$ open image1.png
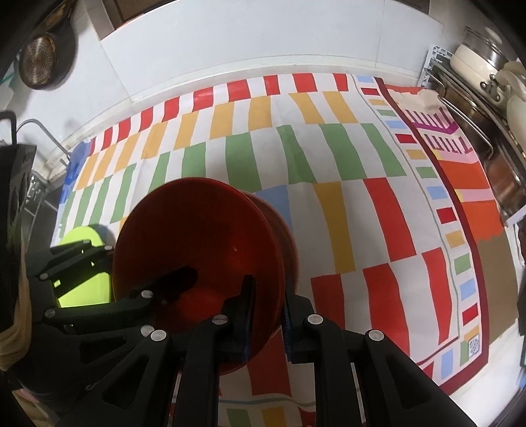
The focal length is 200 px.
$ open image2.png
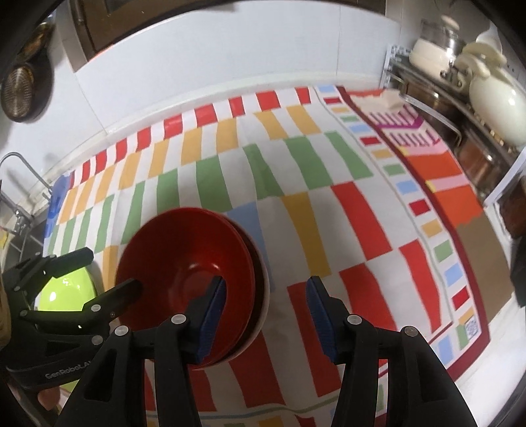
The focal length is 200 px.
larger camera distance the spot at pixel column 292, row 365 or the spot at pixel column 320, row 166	the spot at pixel column 320, row 166
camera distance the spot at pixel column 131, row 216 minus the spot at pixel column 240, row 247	128 mm
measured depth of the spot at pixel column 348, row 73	364 mm
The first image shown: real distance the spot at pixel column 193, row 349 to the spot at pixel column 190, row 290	94 mm
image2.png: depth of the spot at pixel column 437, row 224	212 mm
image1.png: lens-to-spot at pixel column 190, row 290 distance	147 mm
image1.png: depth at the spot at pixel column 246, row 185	244 mm
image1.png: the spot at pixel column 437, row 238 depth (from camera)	189 mm
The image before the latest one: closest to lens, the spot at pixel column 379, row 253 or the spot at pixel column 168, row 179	the spot at pixel column 379, row 253
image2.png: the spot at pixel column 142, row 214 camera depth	259 mm
